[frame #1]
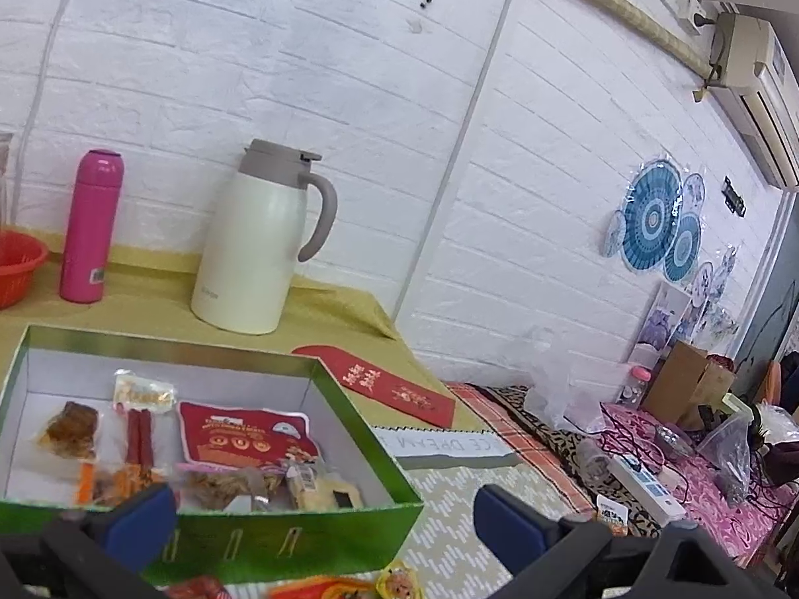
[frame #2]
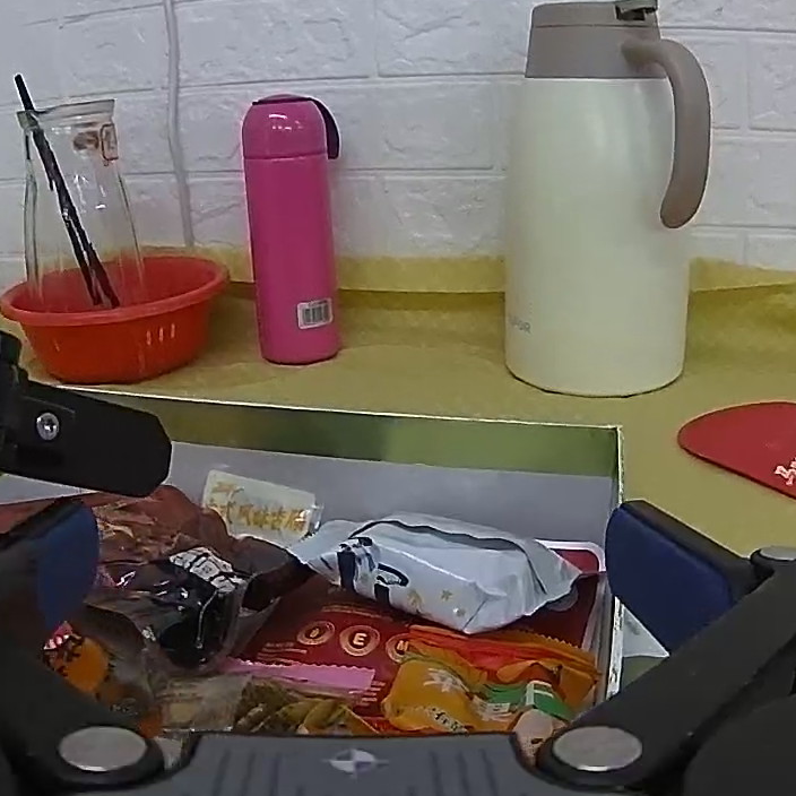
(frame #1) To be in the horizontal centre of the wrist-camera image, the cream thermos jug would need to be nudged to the right.
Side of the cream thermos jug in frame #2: right.
